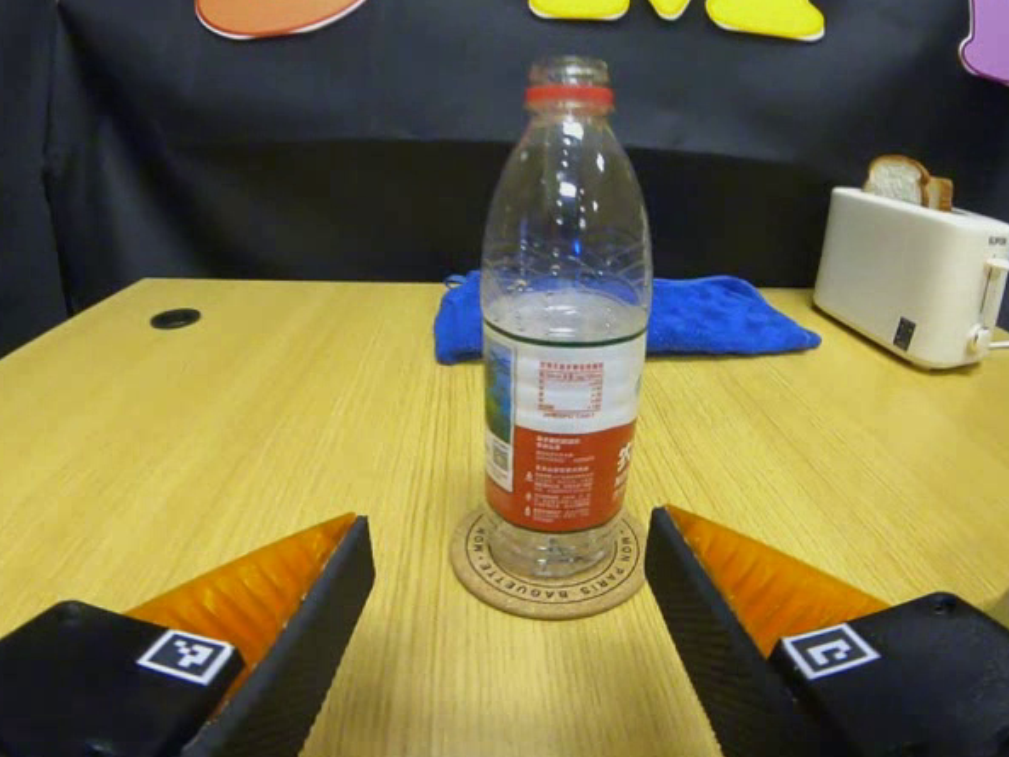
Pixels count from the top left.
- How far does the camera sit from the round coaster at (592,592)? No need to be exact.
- roughly 18 cm
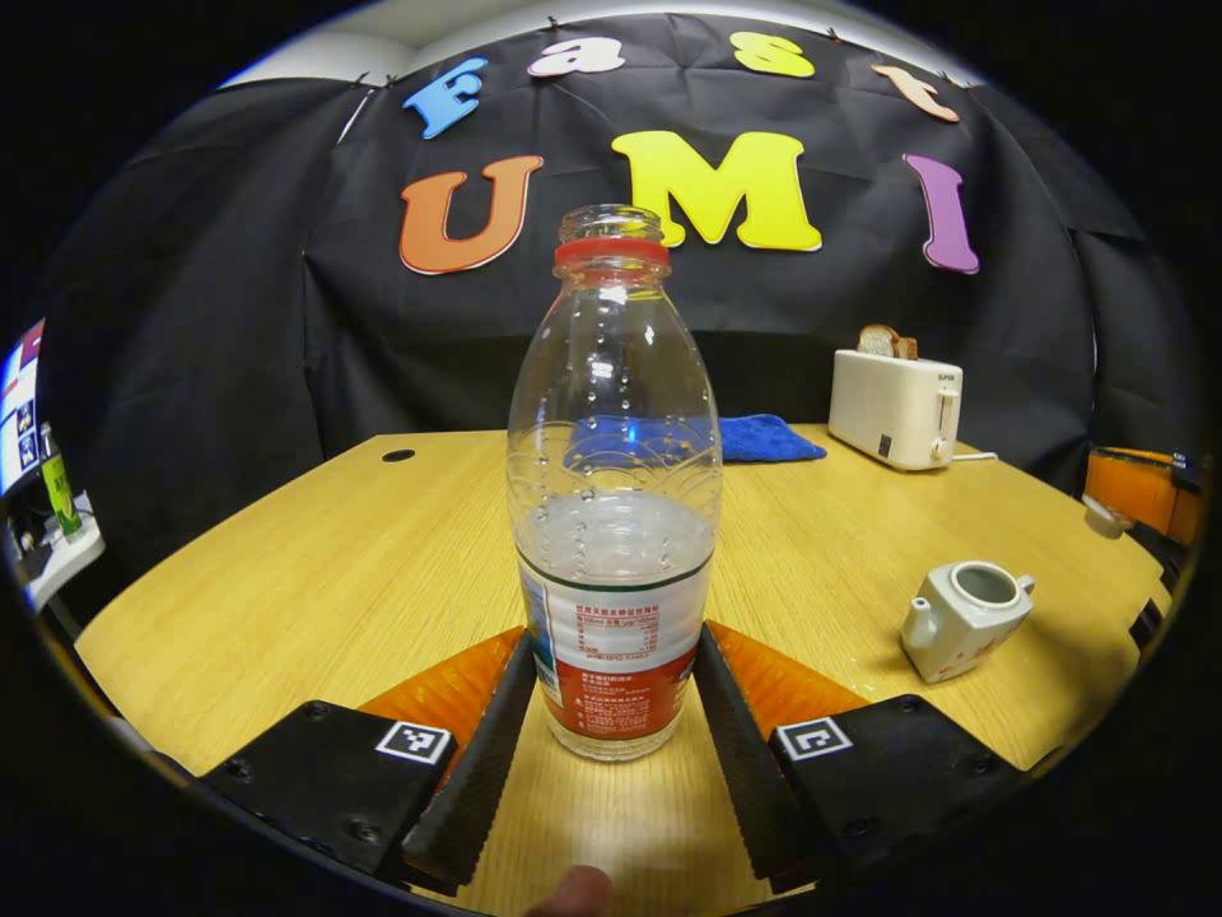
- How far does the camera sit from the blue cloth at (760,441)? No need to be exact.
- roughly 50 cm
